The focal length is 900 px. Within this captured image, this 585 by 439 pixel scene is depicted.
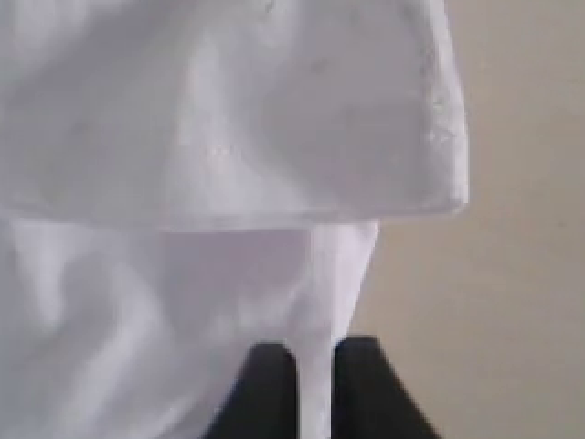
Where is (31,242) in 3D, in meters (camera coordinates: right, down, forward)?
(-0.060, 0.005, 0.211)

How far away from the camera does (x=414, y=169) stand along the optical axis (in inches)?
8.20

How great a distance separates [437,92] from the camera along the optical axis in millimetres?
208

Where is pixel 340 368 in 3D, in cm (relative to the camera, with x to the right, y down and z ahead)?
(0.6, 1.7, 10.7)

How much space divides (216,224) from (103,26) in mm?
53

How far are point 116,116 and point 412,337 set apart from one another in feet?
0.283

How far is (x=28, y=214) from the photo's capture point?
208mm

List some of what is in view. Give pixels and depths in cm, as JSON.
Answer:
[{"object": "white cloth", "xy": [99, 39], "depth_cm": 20.7}]

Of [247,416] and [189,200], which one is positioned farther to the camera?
[189,200]

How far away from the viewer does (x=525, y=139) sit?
210 mm

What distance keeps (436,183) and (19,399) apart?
10.8 centimetres

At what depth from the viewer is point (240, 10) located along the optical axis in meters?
0.203

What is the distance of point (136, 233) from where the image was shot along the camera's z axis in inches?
8.25

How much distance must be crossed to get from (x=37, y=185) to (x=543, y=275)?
0.391 ft

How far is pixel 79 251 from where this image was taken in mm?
211

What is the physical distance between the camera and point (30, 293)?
8.34 inches
